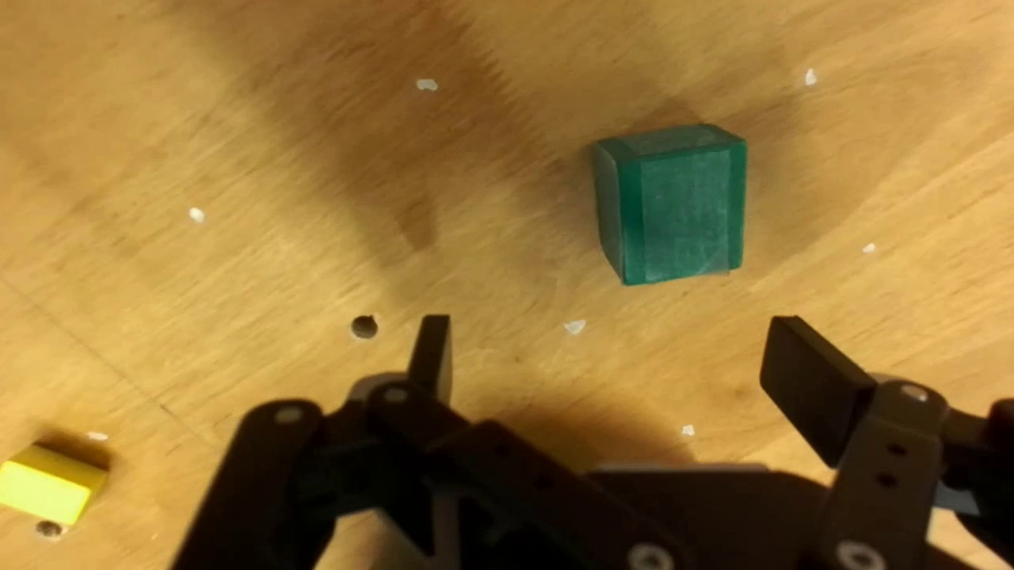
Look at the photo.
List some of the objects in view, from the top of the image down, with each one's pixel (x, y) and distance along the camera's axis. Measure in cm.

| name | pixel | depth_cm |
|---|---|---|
| green cube | [671, 202] | 16.1 |
| yellow block | [44, 484] | 20.1 |

